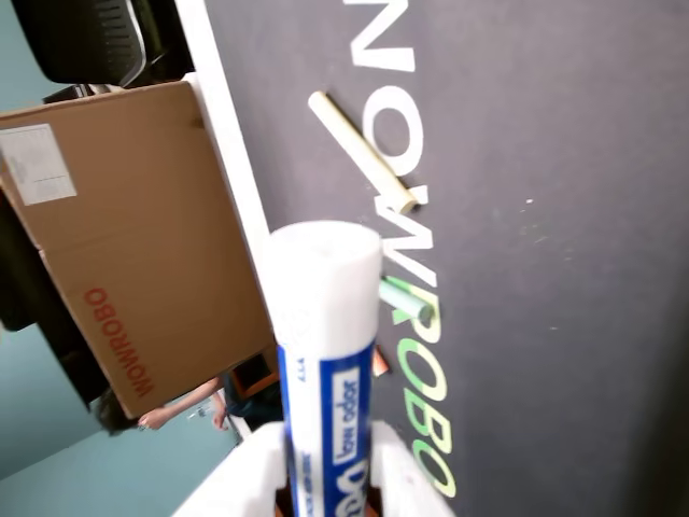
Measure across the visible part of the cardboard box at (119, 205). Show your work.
Actual size ≈ 39.9 cm
Edges: (86, 97), (179, 394)
Apparent size = √((179 - 86)² + (394 - 97)²) = 311 px
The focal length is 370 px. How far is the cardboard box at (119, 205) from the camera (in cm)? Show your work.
Depth = focal length × actual size / apparent size = 370 × 39.9 / 311 = 47.5 cm
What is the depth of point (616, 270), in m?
0.110
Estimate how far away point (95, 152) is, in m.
0.418
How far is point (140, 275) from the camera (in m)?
0.478
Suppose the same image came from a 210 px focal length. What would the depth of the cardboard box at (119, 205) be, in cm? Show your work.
Depth = focal length × actual size / apparent size = 210 × 39.9 / 311 = 26.9 cm
